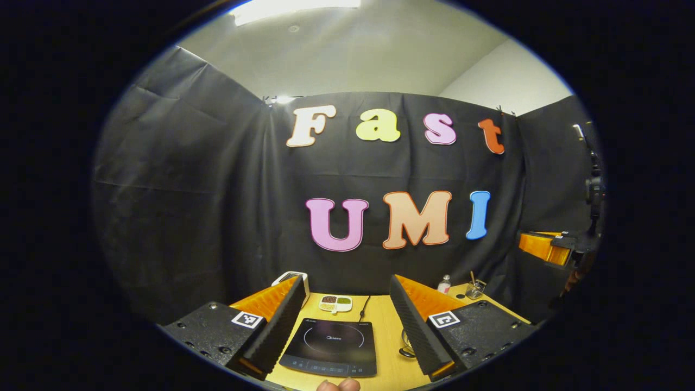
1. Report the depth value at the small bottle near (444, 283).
23.8 inches
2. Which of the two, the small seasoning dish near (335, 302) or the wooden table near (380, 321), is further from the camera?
the small seasoning dish
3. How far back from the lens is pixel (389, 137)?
31.2 inches
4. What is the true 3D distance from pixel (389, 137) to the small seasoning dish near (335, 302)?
37.6 inches
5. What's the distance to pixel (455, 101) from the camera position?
30.2 inches
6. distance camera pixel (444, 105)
30.4 inches
